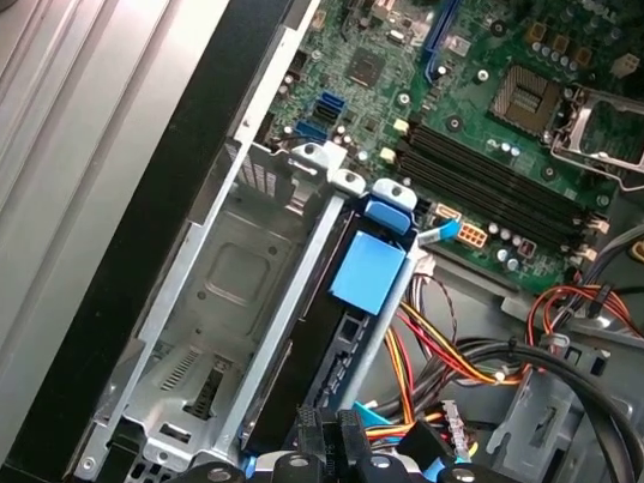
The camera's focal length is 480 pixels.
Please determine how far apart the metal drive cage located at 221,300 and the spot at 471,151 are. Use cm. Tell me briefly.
I get 19.7 centimeters.
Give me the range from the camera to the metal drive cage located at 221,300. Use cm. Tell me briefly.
The camera is 32.3 centimeters from the metal drive cage located at 221,300.
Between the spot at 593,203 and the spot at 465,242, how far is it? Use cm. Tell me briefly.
That's roughly 9.8 centimeters.
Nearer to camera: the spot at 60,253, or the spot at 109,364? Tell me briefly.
The spot at 109,364, by the look of it.
